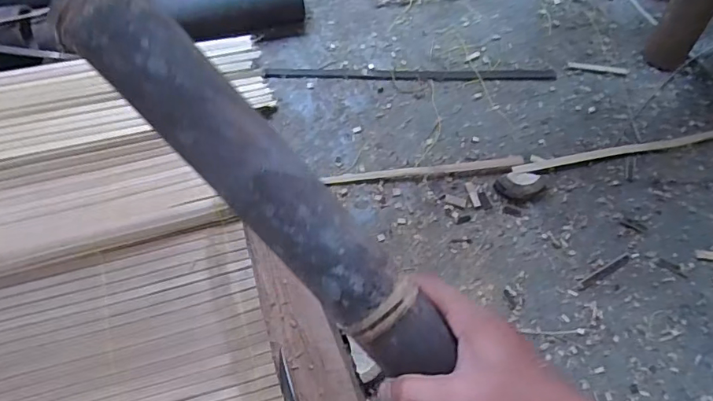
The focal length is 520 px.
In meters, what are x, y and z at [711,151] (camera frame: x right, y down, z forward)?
(0.509, -0.071, 0.740)

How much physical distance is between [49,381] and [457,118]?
60.7 cm

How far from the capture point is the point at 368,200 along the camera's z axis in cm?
70.7

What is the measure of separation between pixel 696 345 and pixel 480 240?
281 millimetres

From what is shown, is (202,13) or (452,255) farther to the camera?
(202,13)

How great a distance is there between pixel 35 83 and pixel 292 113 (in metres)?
0.371

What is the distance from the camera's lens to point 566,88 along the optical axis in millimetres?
783

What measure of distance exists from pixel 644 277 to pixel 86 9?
26.22 inches

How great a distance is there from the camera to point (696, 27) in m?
0.724

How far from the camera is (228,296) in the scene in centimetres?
59.2

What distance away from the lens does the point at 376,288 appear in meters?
0.324

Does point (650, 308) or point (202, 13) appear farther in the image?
point (202, 13)

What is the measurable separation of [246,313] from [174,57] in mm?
356

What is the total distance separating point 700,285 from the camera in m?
0.650

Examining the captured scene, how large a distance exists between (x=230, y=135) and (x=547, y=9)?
0.722 m

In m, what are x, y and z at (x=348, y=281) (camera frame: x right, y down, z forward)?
(-0.005, 0.051, 0.320)

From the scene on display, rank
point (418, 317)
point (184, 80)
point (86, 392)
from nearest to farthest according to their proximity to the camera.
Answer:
point (184, 80)
point (418, 317)
point (86, 392)

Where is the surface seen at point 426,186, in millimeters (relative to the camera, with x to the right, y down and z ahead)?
(98, -19, 716)

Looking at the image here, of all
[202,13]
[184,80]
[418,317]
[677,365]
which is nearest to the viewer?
[184,80]

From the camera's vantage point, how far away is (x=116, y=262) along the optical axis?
1.988ft

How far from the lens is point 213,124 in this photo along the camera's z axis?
30.1 cm

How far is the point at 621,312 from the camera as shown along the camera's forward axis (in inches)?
25.05

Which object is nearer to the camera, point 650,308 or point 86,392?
point 86,392
